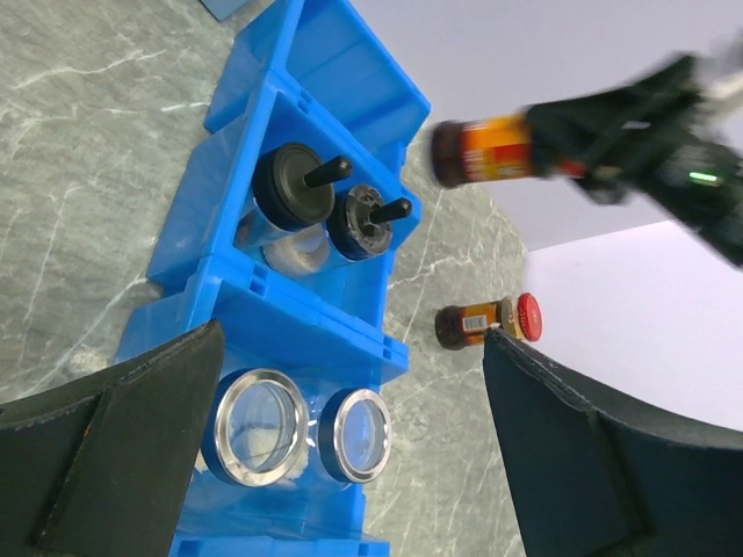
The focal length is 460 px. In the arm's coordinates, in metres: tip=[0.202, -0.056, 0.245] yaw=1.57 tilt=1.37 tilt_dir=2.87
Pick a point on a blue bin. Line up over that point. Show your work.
Blue bin: at (320, 76)
Where the gripper would land: (66, 384)
Gap right in the picture ~ 0.156 m
Gap up in the picture ~ 0.345 m
Picture right, in the arm's axes = (cos(yaw), sin(yaw)) = (cos(1.57), sin(1.57)) = (0.001, 1.000)
Picture up, in the arm's axes = (-sin(yaw), cos(yaw)) = (-1.000, 0.001)
Move = gap right * picture right + gap up * picture up = 0.156 * (0.001, 1.000) + 0.345 * (-1.000, 0.001) = (-0.345, 0.156) m
Goal = tip + move = (0.202, -0.056) + (-0.345, 0.156) = (-0.143, 0.100) m
Length of the move = sqrt((-0.345)**2 + 0.156**2) = 0.379 m
Lined up before the move (within 0.02 m)? 0.379 >= 0.02, so no
